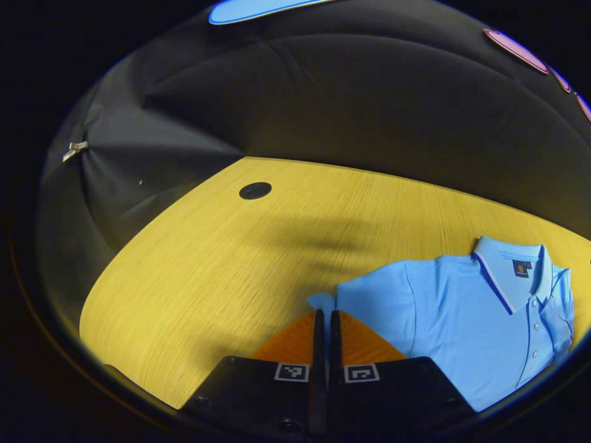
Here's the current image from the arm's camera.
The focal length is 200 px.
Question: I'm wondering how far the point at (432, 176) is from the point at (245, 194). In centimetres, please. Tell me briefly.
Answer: ~30.5 centimeters

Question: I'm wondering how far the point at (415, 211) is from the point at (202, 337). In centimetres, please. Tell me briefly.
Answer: ~28.8 centimeters

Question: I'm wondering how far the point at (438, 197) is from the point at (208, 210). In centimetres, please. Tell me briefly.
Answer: ~35.1 centimeters

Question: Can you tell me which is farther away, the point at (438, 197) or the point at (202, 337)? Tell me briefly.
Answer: Farther: the point at (438, 197)

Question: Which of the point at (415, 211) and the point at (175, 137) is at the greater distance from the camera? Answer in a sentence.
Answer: It would be the point at (175, 137).

